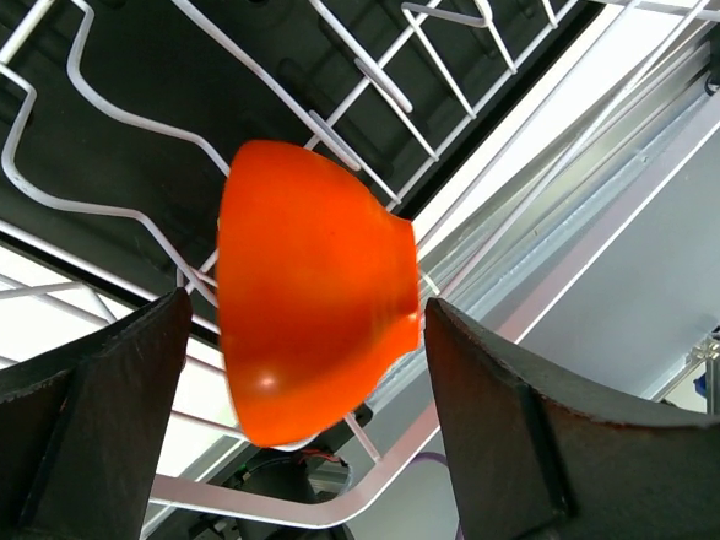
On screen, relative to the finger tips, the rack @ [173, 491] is lower.
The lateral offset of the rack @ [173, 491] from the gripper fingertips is 0.042 metres left.
